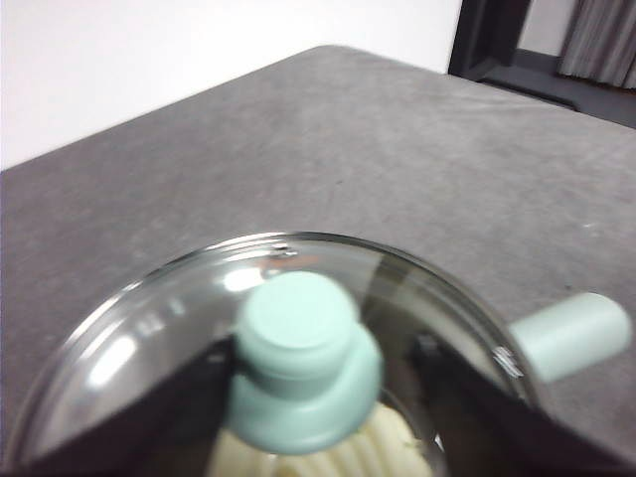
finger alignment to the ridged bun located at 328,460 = Left by 0.0 inches / down by 1.8 inches.
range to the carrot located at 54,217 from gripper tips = Carrot not visible.
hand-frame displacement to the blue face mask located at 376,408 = Not in the image.
